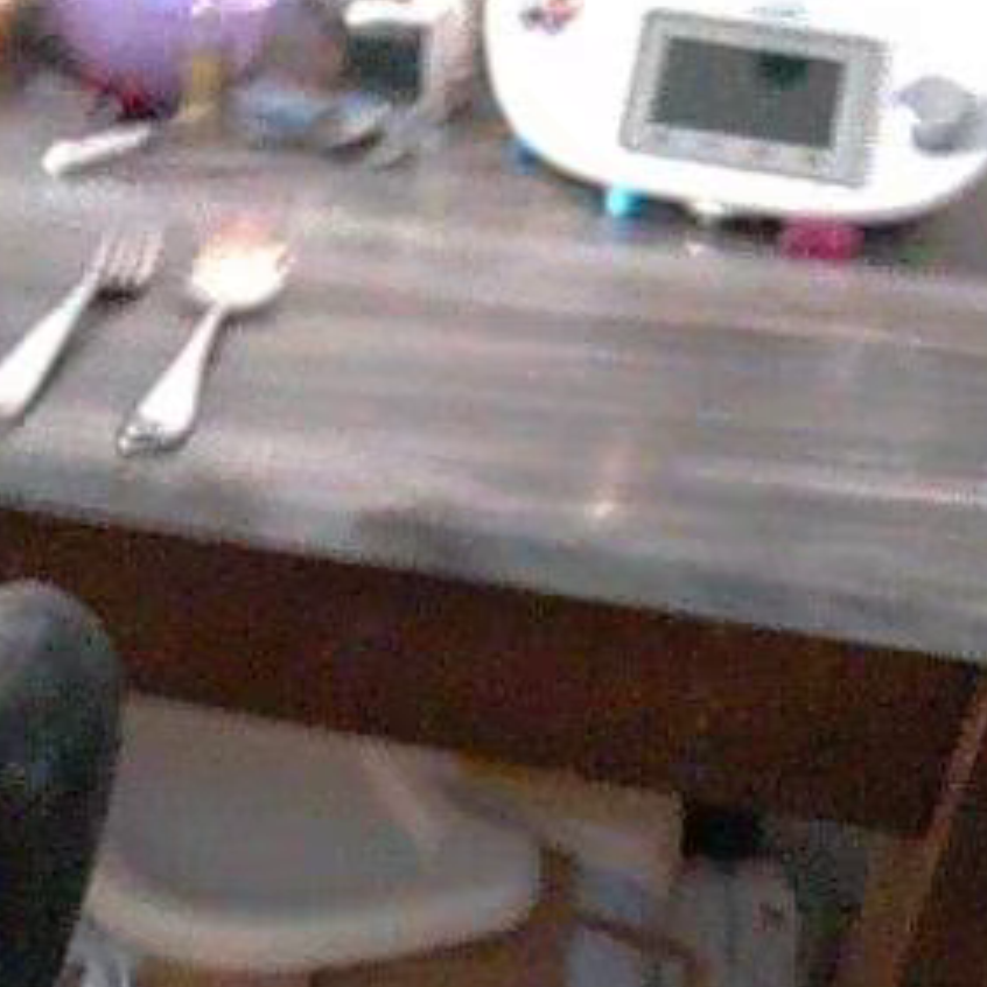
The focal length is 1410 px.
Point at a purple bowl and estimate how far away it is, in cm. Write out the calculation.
Position in the image: (127, 19)
Endpoints: (47, 7), (258, 54)
Apparent size = √((258 - 47)² + (54 - 7)²) = 216 px
True size ≈ 12.2 cm
Depth = focal length · true size / apparent size = 1410 · 12.2 / 216 = 79.6 cm
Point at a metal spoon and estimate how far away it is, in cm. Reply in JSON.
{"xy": [236, 278], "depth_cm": 50.4}
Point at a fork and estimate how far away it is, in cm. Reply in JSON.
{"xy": [127, 253], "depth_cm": 52.9}
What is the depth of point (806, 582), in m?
0.355
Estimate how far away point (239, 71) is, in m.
0.833
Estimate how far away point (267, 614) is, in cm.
39.3
